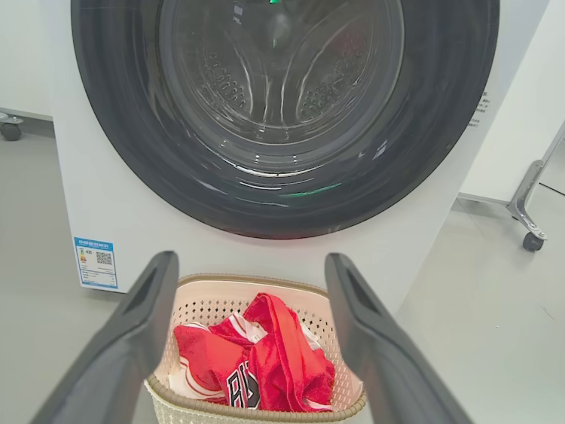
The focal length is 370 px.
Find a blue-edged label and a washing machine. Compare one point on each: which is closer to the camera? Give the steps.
Blue-edged label: pixel (95, 251), depth ≈ 63.9 cm
Washing machine: pixel (282, 68), depth ≈ 50.8 cm
Compare the depths: 50.8 < 63.9
Closer: washing machine
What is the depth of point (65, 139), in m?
0.545
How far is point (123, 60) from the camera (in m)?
0.466
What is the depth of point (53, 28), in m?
0.468
